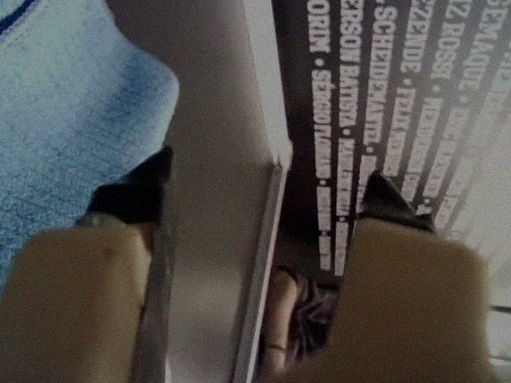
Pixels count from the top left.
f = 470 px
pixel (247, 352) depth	23.1 in
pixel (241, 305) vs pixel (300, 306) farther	pixel (300, 306)
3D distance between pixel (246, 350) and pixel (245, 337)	0.6 in
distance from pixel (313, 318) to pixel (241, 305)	19.8 in
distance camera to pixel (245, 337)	23.2 in
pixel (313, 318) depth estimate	41.9 in
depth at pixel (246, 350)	23.1 in
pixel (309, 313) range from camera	42.0 in
